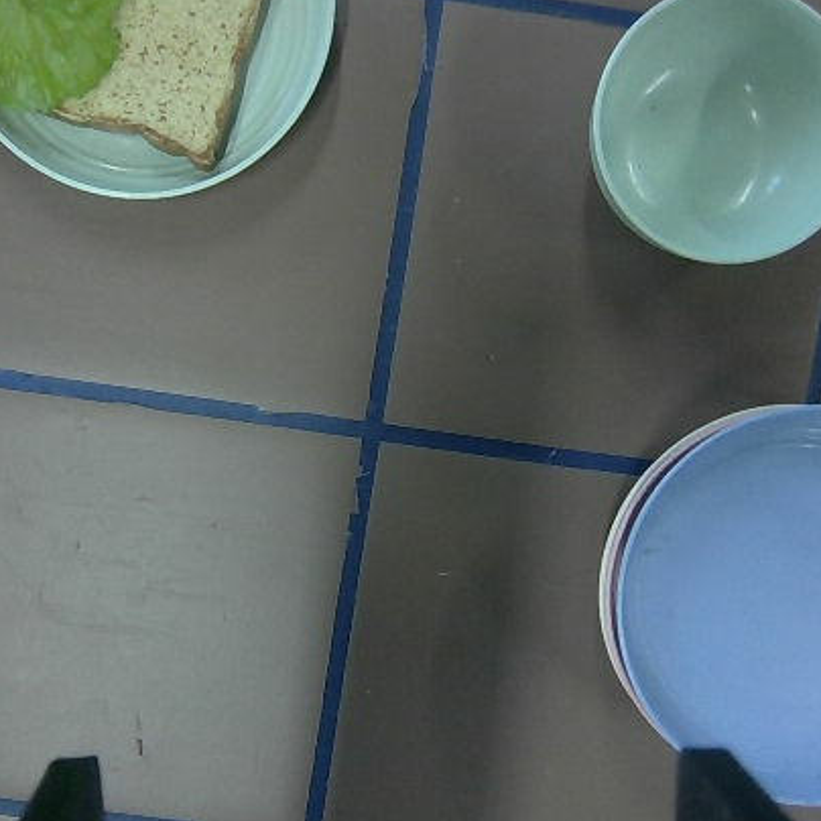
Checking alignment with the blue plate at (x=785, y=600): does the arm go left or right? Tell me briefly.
Looks like right.
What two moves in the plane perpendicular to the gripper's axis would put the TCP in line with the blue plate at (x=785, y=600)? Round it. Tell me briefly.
Shift 25 cm to the right and 7 cm down.
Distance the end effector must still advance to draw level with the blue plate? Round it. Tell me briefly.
About 36 cm, forward only.
